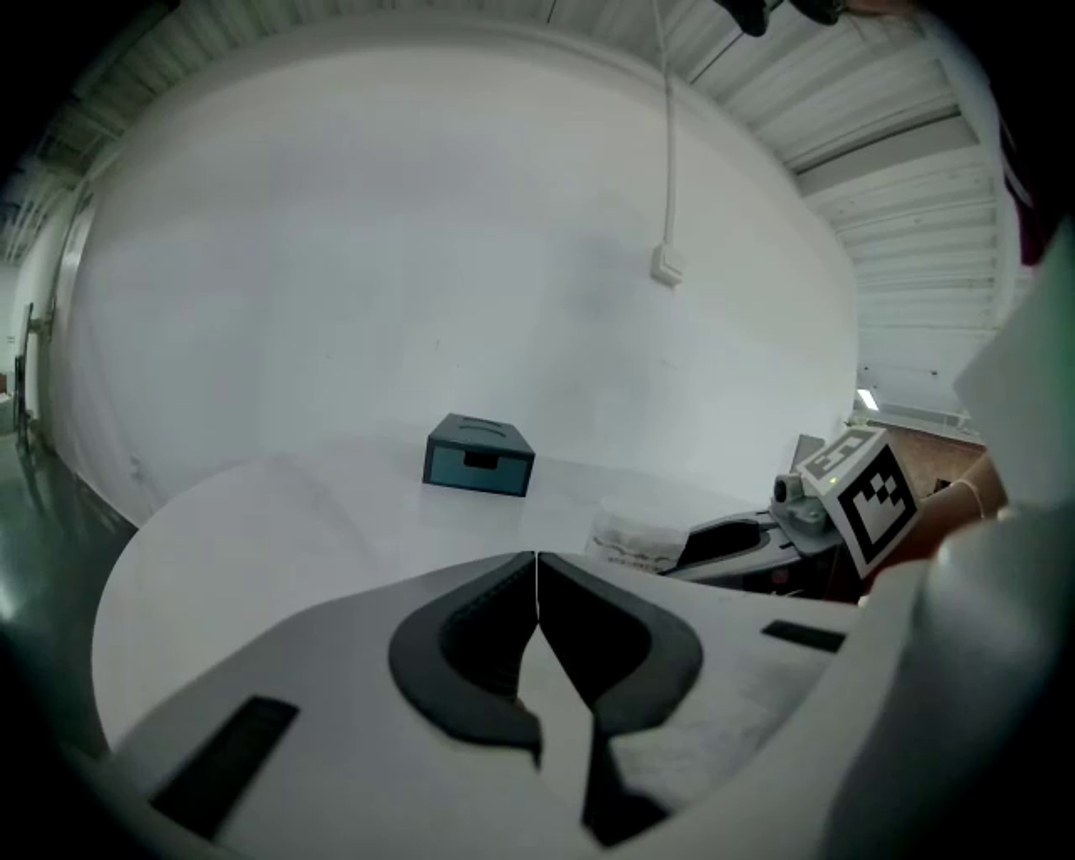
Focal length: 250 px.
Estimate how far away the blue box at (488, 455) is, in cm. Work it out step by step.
Actual size ≈ 14.6 cm
Opposite edges: (428, 446), (532, 463)
Size in the image = √((532 - 428)² + (463 - 446)²) = 105 px
Depth = focal length · actual size / size in the image = 250 · 14.6 / 105 = 34.8 cm
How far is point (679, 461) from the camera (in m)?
0.72
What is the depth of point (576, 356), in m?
0.59
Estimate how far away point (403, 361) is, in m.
0.51
